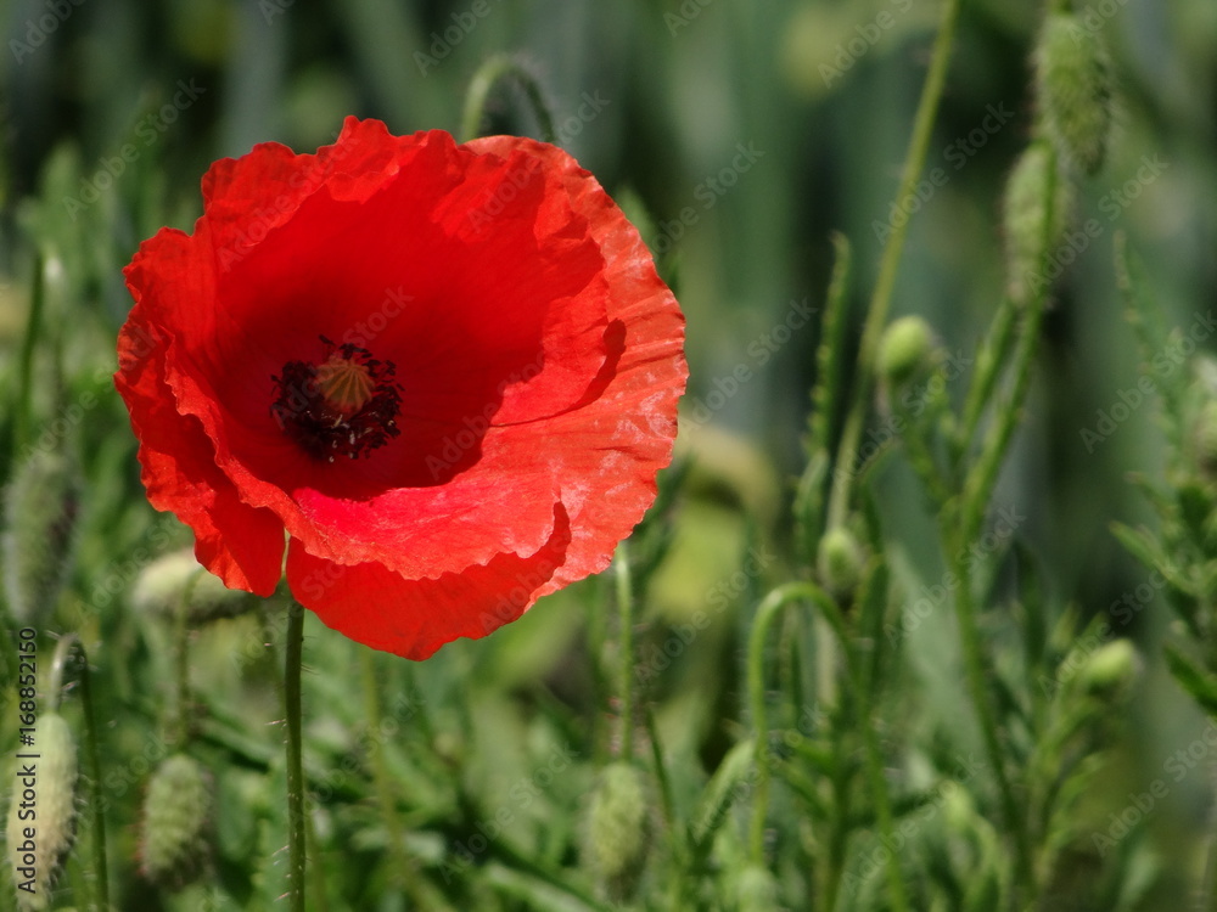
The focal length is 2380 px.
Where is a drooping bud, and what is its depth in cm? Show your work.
Position in the image: (1075, 90)
Edge pixels: (1063, 12), (1087, 173)
Span in the image = √((1087 - 1063)² + (173 - 12)²) = 163 px
Actual span ≈ 2.4 cm
Depth = focal length · actual span / span in the image = 2380 · 2.4 / 163 = 35.0 cm
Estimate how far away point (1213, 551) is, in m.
0.332
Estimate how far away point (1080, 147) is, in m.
0.345
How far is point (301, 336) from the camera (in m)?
0.308
